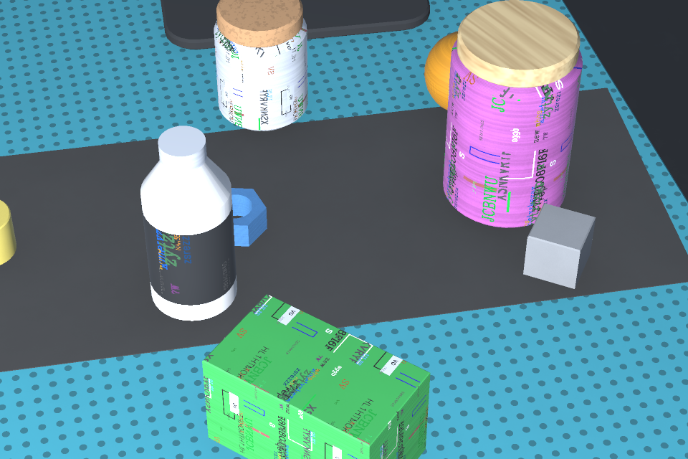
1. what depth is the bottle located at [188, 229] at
103.1 centimeters
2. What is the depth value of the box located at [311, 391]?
94.9 centimeters
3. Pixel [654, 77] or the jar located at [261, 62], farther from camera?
Pixel [654, 77]
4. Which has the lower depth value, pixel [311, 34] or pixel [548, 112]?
Pixel [548, 112]
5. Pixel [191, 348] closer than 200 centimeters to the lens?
Yes
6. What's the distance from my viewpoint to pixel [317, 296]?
110.6 centimeters
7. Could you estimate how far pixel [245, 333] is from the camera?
98.2 centimeters
